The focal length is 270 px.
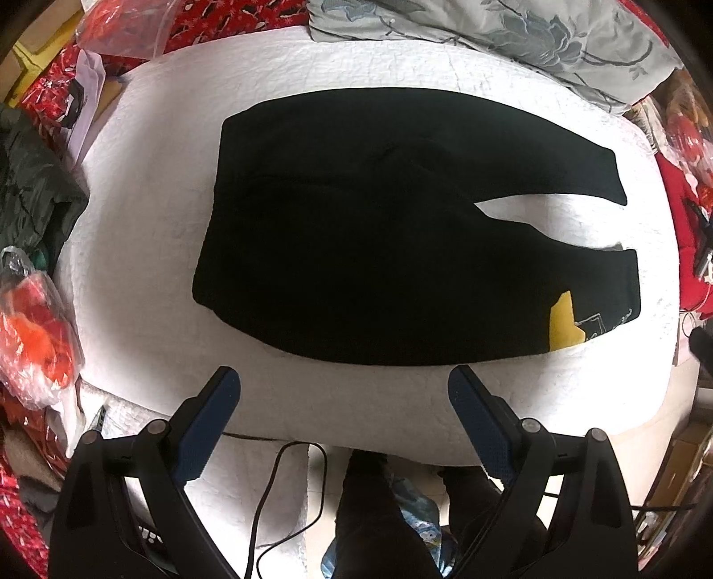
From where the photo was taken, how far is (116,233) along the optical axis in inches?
9.74

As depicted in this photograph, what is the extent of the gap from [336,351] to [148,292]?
0.207 meters

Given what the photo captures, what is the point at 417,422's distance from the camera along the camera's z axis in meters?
0.219

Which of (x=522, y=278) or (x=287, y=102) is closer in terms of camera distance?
(x=522, y=278)

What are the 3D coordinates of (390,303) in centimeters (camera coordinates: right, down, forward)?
(3.6, 0.8, 21.9)

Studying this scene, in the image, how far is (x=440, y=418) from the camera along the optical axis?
0.719ft

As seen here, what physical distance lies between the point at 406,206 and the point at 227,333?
19.4 cm

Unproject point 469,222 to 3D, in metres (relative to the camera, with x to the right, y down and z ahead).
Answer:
(0.111, -0.063, 0.222)

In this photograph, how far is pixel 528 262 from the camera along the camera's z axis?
21.6 cm

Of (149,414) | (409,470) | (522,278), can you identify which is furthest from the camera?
(409,470)

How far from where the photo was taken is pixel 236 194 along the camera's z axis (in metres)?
0.235

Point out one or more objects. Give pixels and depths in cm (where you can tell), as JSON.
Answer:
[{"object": "black cable", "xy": [256, 518]}, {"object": "black pants", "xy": [356, 249], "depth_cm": 22.4}]

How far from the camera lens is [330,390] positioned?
0.726 ft

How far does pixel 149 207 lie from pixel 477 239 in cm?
35.0

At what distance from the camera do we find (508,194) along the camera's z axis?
22.6 cm

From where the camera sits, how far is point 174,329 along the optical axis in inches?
9.08

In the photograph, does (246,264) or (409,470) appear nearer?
(246,264)

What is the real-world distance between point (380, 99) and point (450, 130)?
0.083 metres
